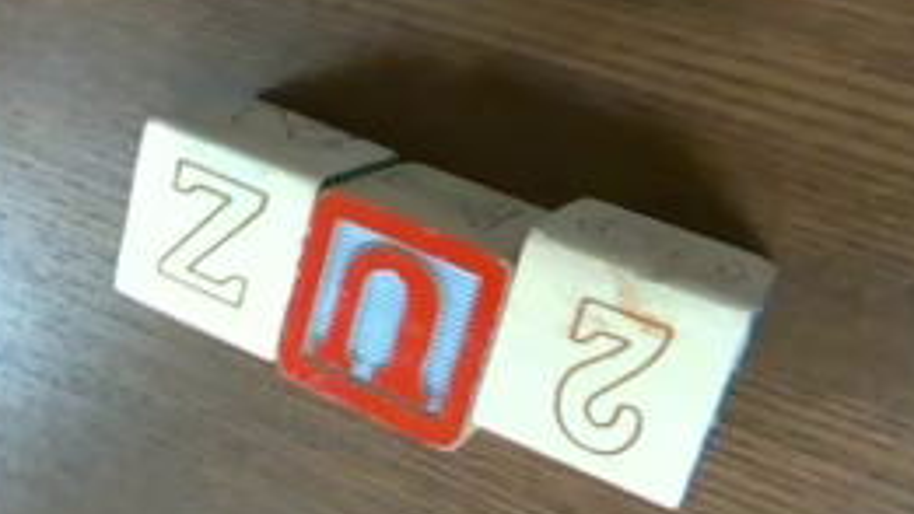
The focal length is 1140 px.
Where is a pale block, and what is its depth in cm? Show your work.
Pixel: (635, 298)
Opposite edges: (508, 300), (726, 387)
Apparent size = sqrt((726 - 508)^2 + (387 - 300)^2) = 235 px
Actual size ≈ 3.0 cm
Depth = focal length * actual size / apparent size = 1140 * 3.0 / 235 = 14.6 cm
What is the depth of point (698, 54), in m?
0.17
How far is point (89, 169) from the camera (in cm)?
21.4
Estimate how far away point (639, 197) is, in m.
0.17
